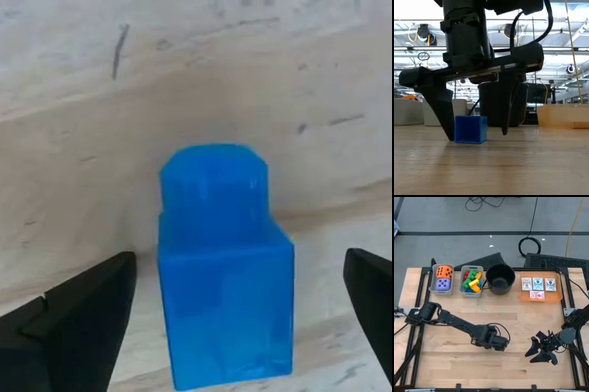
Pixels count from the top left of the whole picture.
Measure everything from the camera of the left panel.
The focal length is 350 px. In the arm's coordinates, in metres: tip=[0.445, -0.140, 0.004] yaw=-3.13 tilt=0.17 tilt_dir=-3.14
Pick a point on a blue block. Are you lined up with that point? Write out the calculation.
Blue block: pixel (224, 272)
Going straight down, the gripper lands at: (237, 261)
Offset right in the image: about -0.009 m
Offset up in the image: about 0.010 m (measured in the arm's xy plane; from this camera angle, the point appears below the landing spot)
Image right, in the arm's axes = (cos(yaw), sin(yaw)) = (cos(-3.13), sin(-3.13)) = (-1.000, -0.012)
Image up, in the arm's axes = (-sin(yaw), cos(yaw)) = (0.012, -1.000)
Move = offset right * image right + offset up * image up = -0.009 * (-1.000, -0.012) + 0.010 * (0.012, -1.000) = (0.009, -0.010) m
New position = tip + move = (0.445, -0.140) + (0.009, -0.010) = (0.454, -0.150) m
Length of the move = sqrt(0.009^2 + (-0.010)^2) = 0.013 m
Lined up (within 0.02 m)? 0.013 < 0.02, so yes
